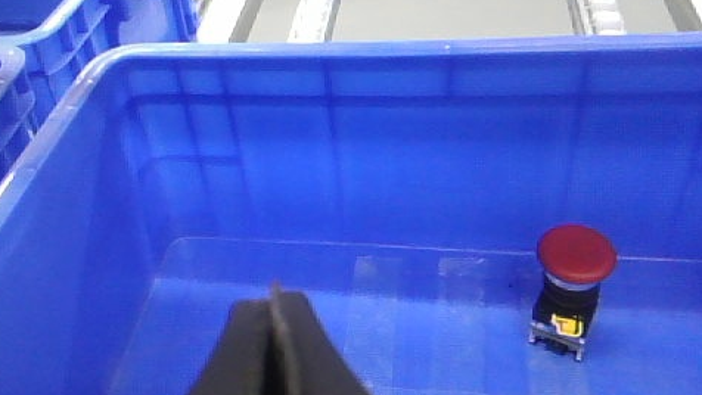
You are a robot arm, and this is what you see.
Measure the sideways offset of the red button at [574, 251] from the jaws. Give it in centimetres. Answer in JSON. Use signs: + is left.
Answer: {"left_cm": -16}
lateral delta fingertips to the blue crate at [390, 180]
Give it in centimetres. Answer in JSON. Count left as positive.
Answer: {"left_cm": -8}
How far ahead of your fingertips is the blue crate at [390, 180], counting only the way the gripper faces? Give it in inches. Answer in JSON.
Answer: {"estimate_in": 13}
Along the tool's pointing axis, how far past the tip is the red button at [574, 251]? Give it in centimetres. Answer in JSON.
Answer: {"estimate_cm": 25}
